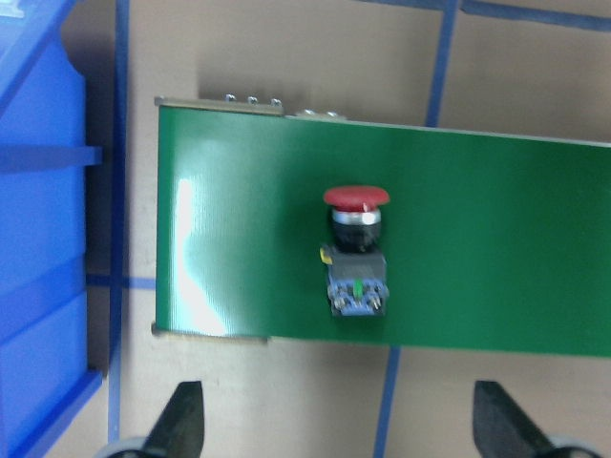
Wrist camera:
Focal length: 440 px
[INFO] planar end effector move to the red button at column 361, row 199: right 2.0 cm / up 6.3 cm
[INFO] depth to the red button at column 361, row 199: 27.9 cm
